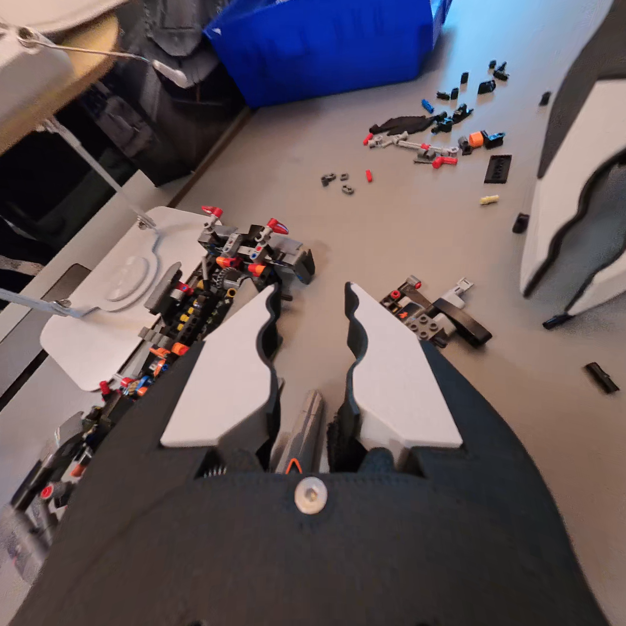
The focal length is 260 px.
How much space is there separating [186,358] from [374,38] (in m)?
0.41

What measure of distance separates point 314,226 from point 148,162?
0.960ft

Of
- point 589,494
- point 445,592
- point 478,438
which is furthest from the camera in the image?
point 589,494

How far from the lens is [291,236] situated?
270 mm

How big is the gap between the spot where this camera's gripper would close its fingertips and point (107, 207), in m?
0.47

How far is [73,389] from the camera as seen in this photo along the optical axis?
0.869ft

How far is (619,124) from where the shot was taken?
116 millimetres

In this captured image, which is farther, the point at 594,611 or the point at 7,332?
the point at 7,332

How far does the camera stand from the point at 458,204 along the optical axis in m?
0.22

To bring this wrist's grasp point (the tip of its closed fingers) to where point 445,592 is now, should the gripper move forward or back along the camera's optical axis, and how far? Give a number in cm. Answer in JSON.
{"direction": "back", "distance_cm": 11.3}

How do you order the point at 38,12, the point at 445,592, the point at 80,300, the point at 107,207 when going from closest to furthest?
1. the point at 445,592
2. the point at 38,12
3. the point at 80,300
4. the point at 107,207

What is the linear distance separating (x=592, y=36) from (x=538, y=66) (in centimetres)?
22.8

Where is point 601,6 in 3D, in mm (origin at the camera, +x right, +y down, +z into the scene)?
(312, -332, 284)

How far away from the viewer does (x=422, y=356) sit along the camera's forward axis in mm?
86

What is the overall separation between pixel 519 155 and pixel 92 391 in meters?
0.45

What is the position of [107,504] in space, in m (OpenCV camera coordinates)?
(-0.040, 0.037, 0.051)

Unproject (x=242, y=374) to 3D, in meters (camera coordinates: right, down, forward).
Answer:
(-0.022, 0.019, 0.080)

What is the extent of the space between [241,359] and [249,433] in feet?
0.08

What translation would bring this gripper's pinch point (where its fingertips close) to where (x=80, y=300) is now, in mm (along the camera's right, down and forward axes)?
(-290, 0, 176)

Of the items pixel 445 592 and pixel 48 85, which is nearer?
pixel 445 592

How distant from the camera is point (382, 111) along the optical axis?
32.1cm

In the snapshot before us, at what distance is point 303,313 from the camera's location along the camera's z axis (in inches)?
8.78

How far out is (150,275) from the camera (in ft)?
0.98

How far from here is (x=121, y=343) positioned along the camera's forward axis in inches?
10.61

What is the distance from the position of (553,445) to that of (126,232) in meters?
0.48

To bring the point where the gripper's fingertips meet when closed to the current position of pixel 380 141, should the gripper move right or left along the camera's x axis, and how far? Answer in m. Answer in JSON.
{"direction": "right", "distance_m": 0.074}
